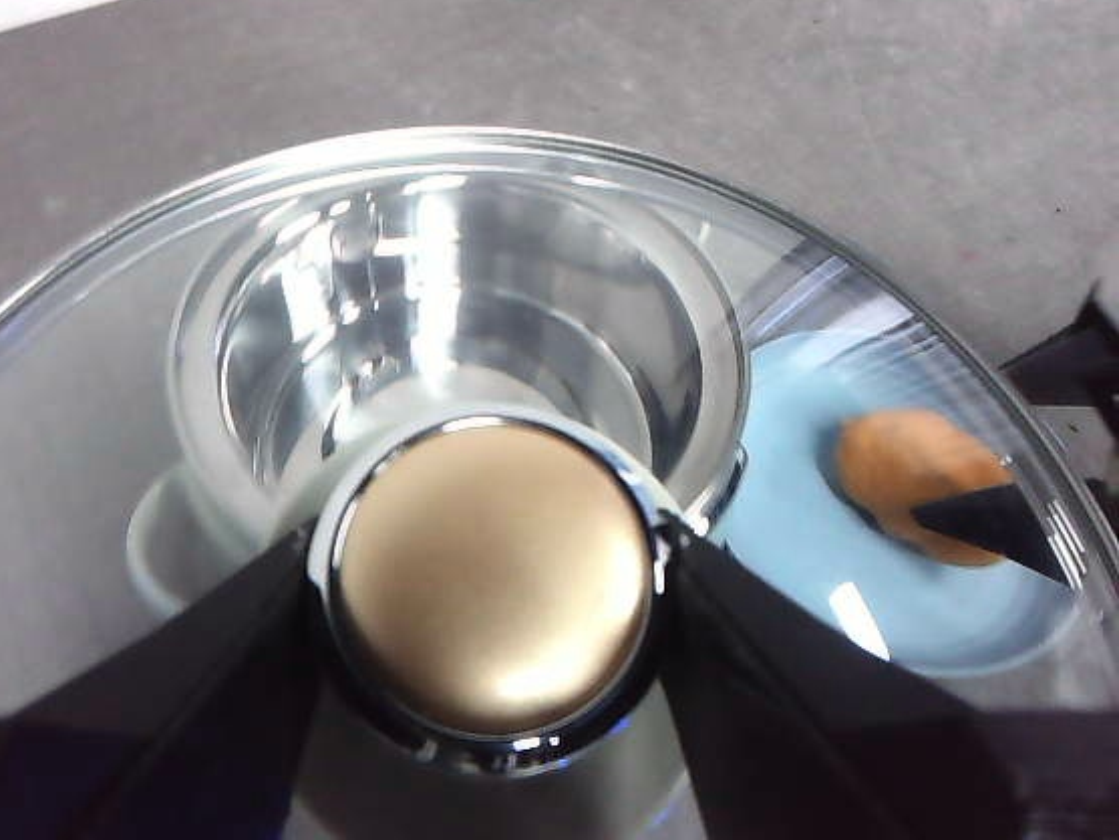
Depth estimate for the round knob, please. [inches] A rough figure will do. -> 4 inches
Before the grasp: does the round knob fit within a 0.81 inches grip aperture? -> No
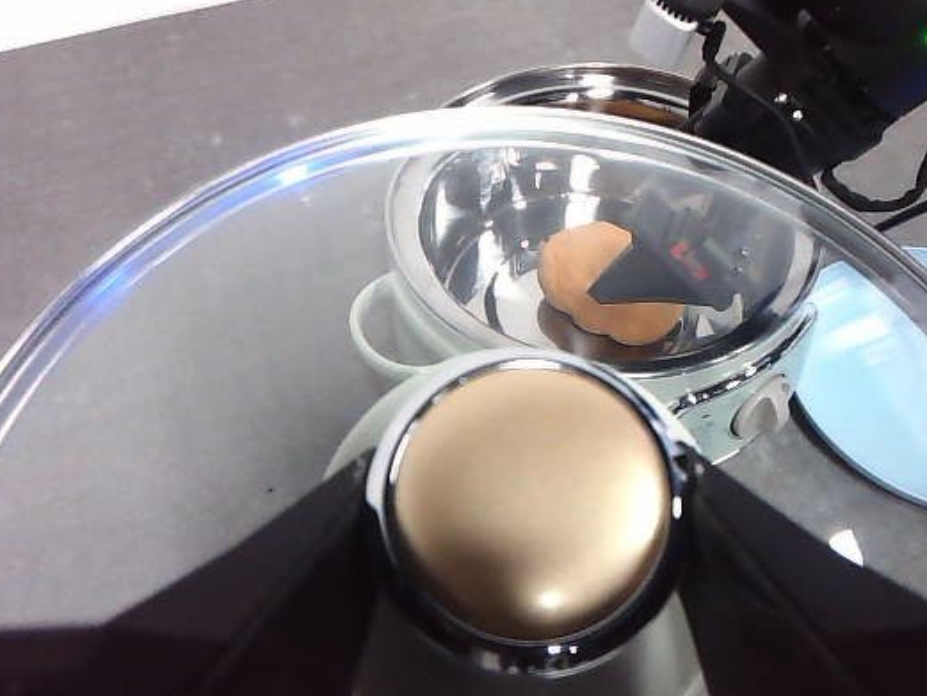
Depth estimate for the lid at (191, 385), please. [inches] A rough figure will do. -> 21 inches
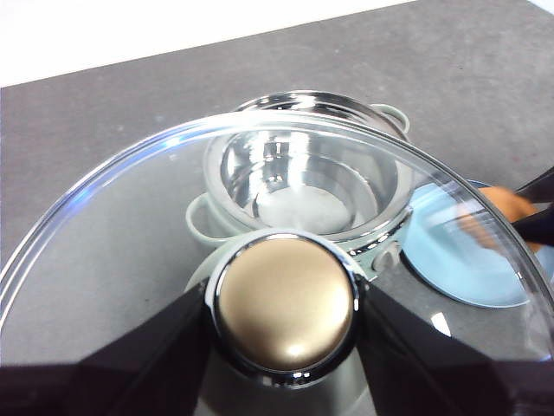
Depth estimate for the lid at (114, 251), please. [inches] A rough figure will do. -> 20 inches
